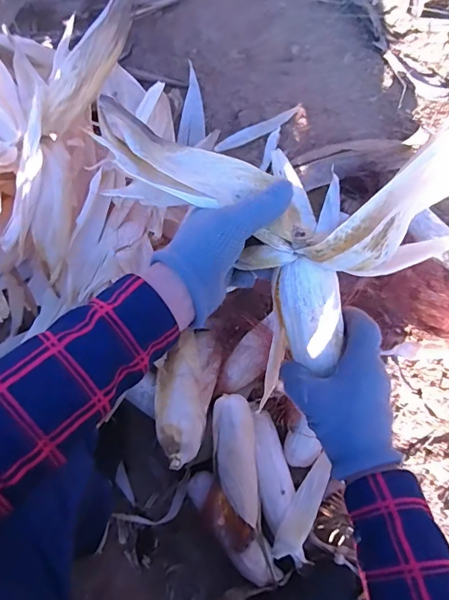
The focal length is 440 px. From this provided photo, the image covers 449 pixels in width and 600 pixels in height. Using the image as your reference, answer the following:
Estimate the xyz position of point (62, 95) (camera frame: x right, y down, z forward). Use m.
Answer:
(-0.181, -0.228, 0.486)

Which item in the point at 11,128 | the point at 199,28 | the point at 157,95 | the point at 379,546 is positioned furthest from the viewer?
the point at 199,28

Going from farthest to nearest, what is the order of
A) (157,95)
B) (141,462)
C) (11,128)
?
(141,462) → (157,95) → (11,128)

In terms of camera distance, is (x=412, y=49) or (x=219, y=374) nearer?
(x=219, y=374)

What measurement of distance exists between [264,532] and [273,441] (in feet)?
0.41

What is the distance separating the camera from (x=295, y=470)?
2.187ft

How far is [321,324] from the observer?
0.36m

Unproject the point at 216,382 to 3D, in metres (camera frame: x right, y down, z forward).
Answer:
(-0.012, 0.126, 0.661)

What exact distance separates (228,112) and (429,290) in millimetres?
452

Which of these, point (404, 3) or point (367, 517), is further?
point (404, 3)

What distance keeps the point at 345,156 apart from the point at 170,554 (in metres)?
0.66

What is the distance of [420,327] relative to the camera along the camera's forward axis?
0.62m

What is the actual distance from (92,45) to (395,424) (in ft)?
2.08

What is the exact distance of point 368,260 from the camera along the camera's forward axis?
320mm

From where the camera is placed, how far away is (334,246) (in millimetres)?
317

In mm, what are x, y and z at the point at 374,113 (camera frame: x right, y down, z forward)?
(245, -305, 712)

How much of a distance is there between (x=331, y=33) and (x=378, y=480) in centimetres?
72.7

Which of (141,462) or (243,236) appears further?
(141,462)

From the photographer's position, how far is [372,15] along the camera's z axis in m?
0.74

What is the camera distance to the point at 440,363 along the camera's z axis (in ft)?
2.00

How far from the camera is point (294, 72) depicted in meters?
0.72

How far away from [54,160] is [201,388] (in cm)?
36.2

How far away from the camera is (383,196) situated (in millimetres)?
309
